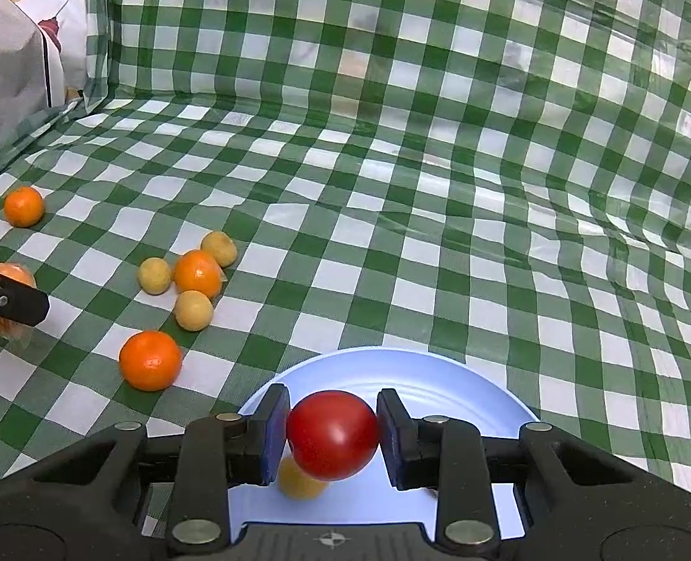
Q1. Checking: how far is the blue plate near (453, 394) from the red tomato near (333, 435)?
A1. 7.0 inches

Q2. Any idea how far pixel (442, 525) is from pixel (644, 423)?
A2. 13.4 inches

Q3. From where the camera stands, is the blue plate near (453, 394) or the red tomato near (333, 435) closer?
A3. the red tomato

